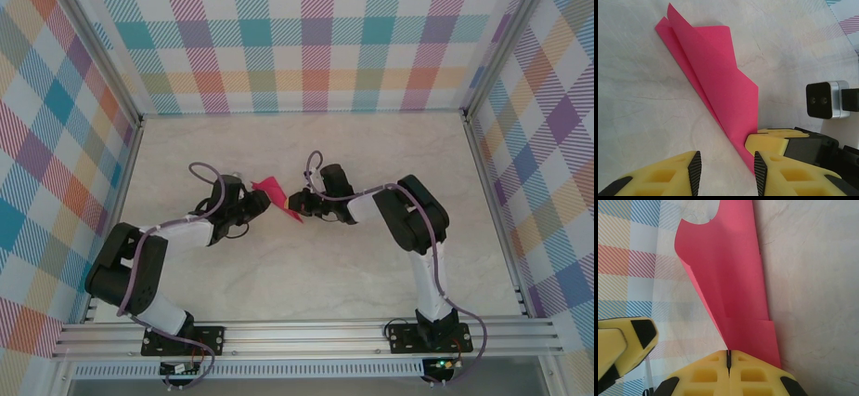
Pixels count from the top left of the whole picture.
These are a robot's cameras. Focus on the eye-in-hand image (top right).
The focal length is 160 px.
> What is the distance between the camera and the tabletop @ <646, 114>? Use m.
0.120 m
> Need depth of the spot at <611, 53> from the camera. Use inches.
4.3 in
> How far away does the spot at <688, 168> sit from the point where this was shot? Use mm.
70 mm
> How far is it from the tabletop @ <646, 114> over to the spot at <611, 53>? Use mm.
48 mm
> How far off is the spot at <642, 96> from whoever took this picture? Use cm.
11.9 cm
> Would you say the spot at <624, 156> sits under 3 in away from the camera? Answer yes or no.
no
